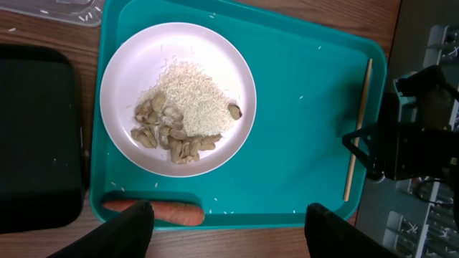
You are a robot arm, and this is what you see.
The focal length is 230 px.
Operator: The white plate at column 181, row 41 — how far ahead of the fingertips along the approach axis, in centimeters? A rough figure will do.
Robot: 23 cm
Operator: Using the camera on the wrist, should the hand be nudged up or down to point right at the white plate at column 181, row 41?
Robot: Up
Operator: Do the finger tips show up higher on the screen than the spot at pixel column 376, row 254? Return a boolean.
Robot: True
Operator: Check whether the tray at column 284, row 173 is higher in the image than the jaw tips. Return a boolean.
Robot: True
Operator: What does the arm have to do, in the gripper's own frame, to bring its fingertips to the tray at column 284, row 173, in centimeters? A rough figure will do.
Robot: Right 8 cm / down 15 cm / forward 22 cm
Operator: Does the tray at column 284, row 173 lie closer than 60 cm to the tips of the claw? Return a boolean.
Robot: True
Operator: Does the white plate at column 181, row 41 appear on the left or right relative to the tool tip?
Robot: Left
